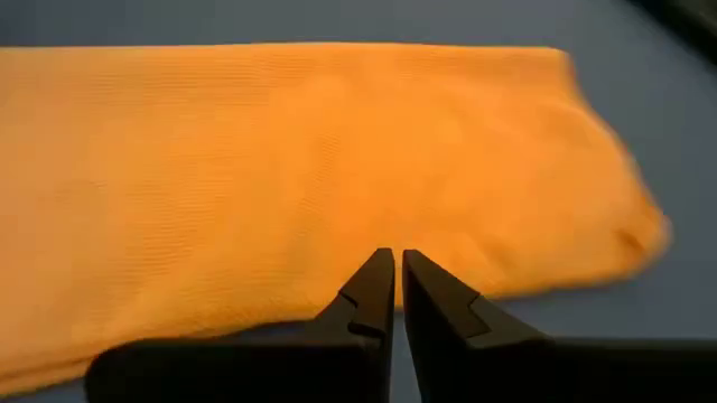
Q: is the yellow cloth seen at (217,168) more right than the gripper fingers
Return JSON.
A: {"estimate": false}
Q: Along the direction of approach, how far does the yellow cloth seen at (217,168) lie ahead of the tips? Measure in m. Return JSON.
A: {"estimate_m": 0.068}
